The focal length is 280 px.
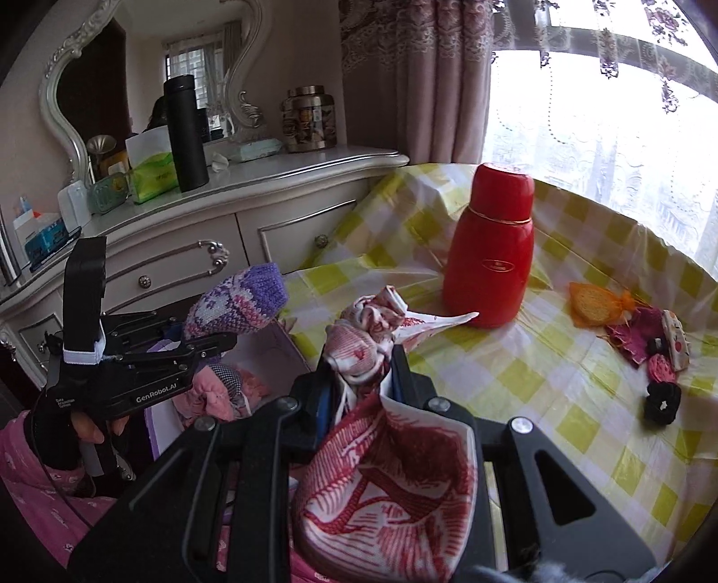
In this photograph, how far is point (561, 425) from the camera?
234mm

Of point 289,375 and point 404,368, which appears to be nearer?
point 404,368

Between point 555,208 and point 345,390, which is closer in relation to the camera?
point 345,390

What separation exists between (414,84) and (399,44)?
5.64 inches

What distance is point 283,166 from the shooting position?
0.487 m

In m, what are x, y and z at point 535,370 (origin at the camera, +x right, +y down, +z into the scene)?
(0.237, 0.125, 0.311)

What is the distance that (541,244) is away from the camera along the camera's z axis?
1.629ft

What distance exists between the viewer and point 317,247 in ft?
1.766

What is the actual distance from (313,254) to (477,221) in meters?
0.326

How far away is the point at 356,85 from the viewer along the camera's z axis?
0.711 meters

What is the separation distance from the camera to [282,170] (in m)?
0.453

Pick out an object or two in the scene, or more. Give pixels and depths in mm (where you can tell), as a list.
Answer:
- red-and-white patterned cloth (385, 475): 66 mm
- orange pouch (592, 302): 375 mm
- yellow-checked table (560, 372): 299 mm
- black scrunchie (662, 401)
- box (269, 354): 498 mm
- red flask (491, 255): 333 mm

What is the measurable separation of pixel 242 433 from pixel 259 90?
0.916 meters

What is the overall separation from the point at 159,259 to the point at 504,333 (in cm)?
61.4

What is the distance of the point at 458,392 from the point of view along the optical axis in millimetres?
302

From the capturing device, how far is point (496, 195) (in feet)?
1.015

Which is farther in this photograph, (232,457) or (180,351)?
(180,351)

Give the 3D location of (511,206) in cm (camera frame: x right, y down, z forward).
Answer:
(18.8, -9.2, 30.5)
